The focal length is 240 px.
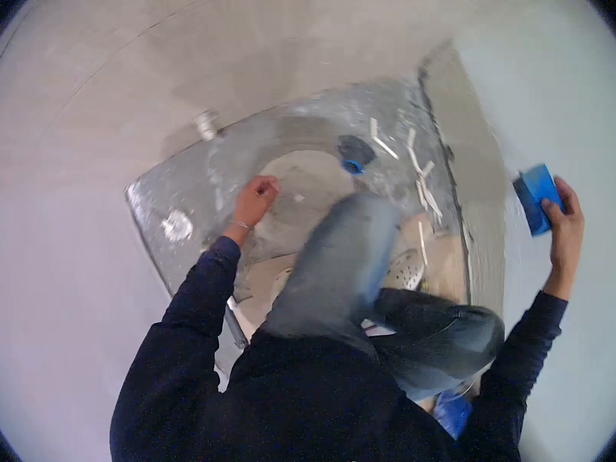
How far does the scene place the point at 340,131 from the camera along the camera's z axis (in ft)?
2.02

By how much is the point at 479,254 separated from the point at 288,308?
2.056ft

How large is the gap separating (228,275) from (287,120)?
1.458 ft

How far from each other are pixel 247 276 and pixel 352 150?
0.49m

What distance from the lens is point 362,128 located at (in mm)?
620

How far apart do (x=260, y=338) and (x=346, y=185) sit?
0.44m

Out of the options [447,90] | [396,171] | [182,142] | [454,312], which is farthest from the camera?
[396,171]

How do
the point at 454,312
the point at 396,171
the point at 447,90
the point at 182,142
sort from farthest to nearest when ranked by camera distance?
the point at 396,171 > the point at 182,142 > the point at 447,90 > the point at 454,312

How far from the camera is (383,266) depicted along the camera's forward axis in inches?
18.22

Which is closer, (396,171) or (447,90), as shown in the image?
(447,90)

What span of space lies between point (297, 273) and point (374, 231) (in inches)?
6.26

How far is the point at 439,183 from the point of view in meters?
0.67

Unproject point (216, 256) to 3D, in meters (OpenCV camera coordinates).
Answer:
(-0.157, 0.043, 0.387)

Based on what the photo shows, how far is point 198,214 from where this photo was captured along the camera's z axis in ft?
2.20

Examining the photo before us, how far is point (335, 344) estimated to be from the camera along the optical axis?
39.6cm

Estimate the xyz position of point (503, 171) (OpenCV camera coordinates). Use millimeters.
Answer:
(452, -140, 401)

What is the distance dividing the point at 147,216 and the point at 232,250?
0.47 m

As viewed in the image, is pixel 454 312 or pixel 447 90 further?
pixel 447 90

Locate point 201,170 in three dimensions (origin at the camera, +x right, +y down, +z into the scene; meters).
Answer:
(-0.317, -0.181, 0.642)

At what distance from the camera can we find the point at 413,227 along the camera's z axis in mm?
704

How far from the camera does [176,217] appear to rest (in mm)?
663

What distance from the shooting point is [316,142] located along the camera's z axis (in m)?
0.62

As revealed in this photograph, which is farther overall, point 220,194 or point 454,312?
point 220,194
